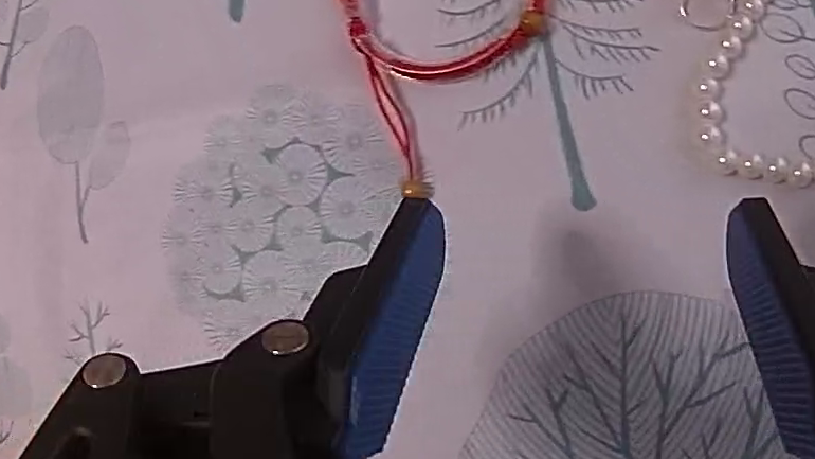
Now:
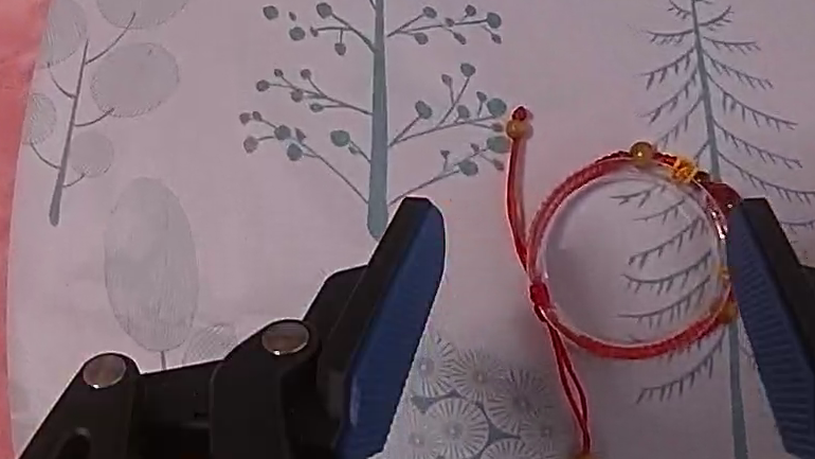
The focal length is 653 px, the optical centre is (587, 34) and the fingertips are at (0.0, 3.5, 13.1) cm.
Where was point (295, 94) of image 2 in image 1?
out of view
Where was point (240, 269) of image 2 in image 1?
[134, 71]
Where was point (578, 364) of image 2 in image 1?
[394, 86]
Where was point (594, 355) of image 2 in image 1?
[410, 78]
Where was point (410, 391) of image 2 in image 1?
[260, 144]
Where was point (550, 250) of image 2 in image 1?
out of view
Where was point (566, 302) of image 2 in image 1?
[383, 35]
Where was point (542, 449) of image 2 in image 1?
[375, 185]
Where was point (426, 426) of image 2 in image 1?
[273, 176]
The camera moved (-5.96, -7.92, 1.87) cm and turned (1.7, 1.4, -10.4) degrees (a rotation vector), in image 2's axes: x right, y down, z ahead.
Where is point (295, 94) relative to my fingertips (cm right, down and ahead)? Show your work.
Same point in image 1: out of view, so can't triangulate
Depth ~ 18.8 cm
Right of the camera ~ -9.1 cm
Down from the camera ~ 1.9 cm
Offset = (right, down, depth) - fingertips = (-9.1, 1.9, 18.8) - (0.0, 3.5, 13.1) = (-9.1, -1.6, 5.7) cm
Between the fingers? no
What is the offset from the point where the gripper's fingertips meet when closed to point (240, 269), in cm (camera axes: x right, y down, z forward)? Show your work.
Same point in image 1: (134, 71)
Lens distortion: too large to triangulate
Depth ~ 16.3 cm
Right of the camera ~ -10.2 cm
Down from the camera ~ 6.9 cm
Offset = (right, down, depth) - fingertips = (-10.2, 6.9, 16.3) - (0.0, 3.5, 13.1) = (-10.2, 3.4, 3.2) cm
Between the fingers? no
